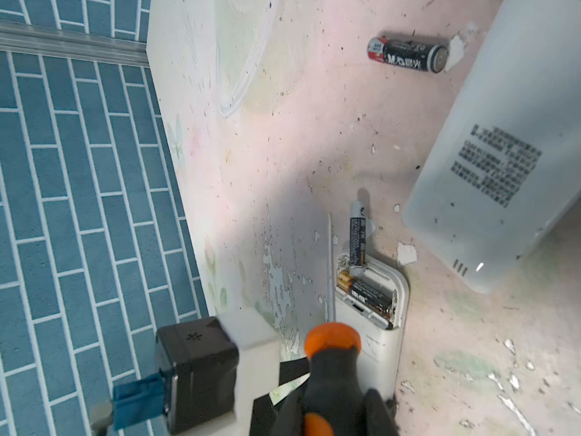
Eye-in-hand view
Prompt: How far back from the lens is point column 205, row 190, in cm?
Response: 48.3 cm

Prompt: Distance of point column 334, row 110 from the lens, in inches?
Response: 7.8 in

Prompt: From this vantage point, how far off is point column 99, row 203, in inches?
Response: 24.5 in

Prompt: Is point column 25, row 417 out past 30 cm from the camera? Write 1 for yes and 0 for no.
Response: 1

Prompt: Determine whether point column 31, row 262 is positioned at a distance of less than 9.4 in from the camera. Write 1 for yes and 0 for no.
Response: 0

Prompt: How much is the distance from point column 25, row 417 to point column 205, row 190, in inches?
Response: 16.9 in

